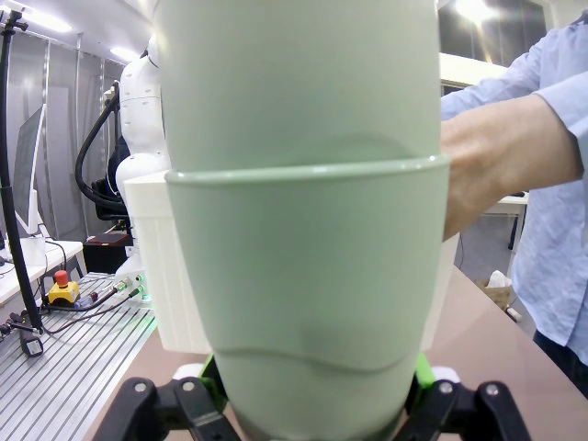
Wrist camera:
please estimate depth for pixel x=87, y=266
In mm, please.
2186 millimetres
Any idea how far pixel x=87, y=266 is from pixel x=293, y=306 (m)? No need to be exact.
2.66 metres
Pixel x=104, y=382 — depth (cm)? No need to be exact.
51 centimetres
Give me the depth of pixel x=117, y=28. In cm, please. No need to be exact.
304 centimetres
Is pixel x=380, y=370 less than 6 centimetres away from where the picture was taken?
no
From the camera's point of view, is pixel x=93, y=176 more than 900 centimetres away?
no
